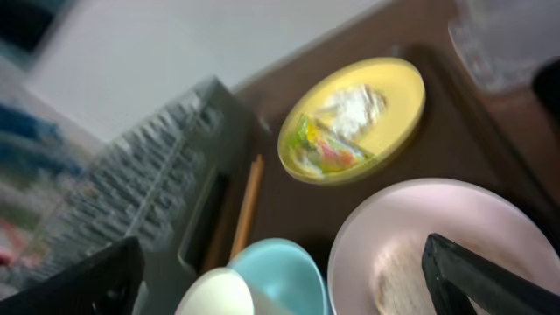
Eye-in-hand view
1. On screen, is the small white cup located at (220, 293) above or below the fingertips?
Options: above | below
below
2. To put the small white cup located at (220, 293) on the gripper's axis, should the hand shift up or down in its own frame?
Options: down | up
down
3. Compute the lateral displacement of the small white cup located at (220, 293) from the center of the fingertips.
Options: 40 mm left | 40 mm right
40 mm left
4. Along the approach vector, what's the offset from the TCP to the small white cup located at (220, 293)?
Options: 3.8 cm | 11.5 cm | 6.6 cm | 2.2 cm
6.6 cm
